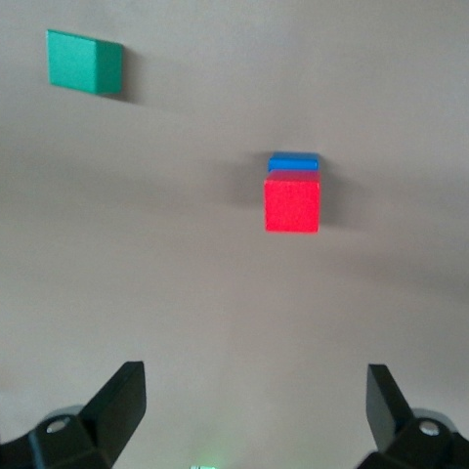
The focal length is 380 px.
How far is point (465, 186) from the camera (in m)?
0.41
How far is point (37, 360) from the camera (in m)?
0.57
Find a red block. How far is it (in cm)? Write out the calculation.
Location: (292, 191)
Edge pixels: (264, 201), (319, 201)
Size in the image = 319 − 264 = 55 px
Real size ≈ 4.9 cm
Depth = focal length × real size / size in the image = 380 × 4.9 / 55 = 33.9 cm
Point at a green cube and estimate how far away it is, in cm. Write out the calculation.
Location: (83, 63)
Edge pixels: (77, 89), (88, 37)
Size in the image = √((88 − 77)² + (89 − 37)²) = 53 px
Real size ≈ 4.9 cm
Depth = focal length × real size / size in the image = 380 × 4.9 / 53 = 35.1 cm
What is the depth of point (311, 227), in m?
0.34
